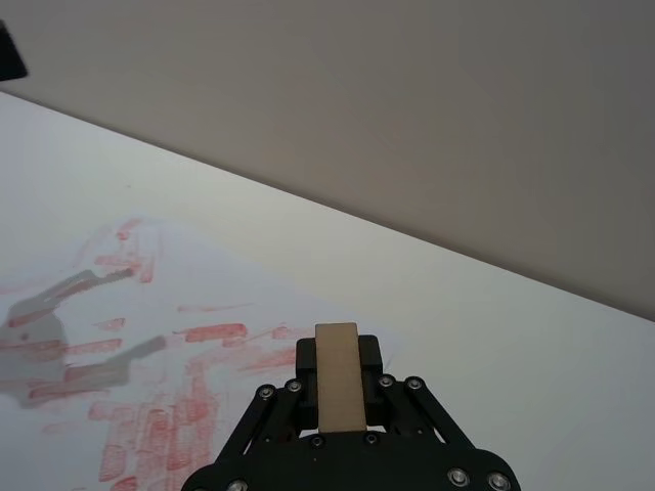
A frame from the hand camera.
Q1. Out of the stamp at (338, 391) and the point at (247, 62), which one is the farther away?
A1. The point at (247, 62).

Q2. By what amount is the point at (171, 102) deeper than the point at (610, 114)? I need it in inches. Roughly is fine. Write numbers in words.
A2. Seven inches.

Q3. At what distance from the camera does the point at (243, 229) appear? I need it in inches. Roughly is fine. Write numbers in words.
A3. Fifteen inches.

